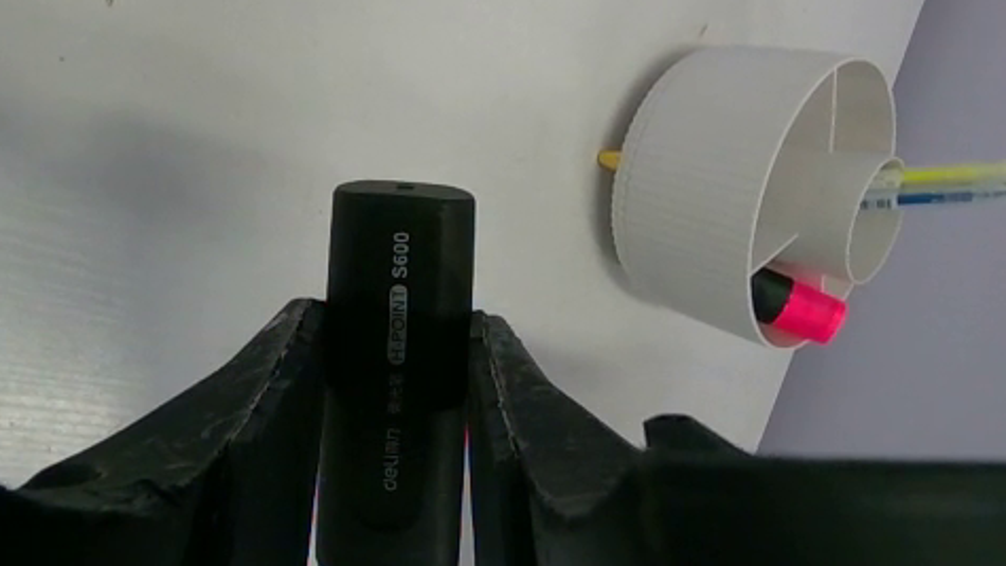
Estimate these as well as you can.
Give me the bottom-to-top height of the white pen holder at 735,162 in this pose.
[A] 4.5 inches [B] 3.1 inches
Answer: A
